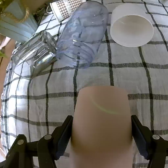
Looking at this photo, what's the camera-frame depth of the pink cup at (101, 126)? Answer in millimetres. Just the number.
80
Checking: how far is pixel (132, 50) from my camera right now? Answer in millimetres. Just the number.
154
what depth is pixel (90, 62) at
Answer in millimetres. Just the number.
156
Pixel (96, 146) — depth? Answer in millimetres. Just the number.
72
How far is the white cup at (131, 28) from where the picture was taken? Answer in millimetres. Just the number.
122
